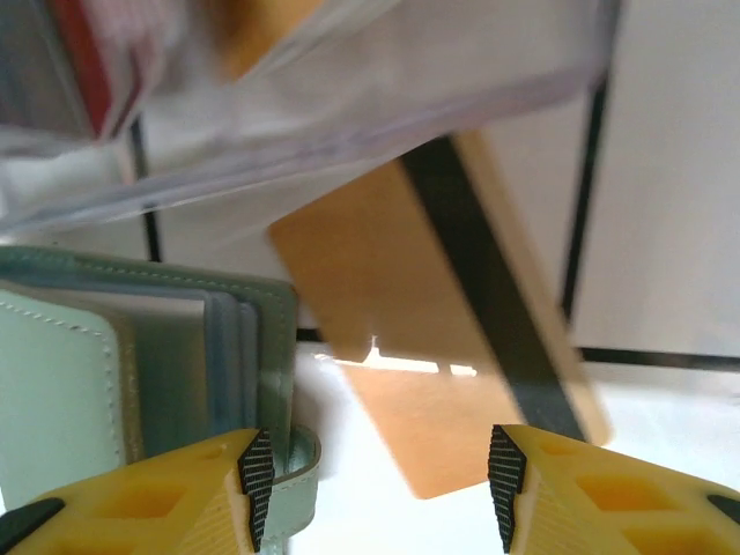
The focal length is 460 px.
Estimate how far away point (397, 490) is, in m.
0.13
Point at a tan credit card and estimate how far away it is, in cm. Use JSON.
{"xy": [445, 357], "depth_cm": 11.3}
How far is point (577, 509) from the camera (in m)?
0.06
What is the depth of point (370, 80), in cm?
9.5
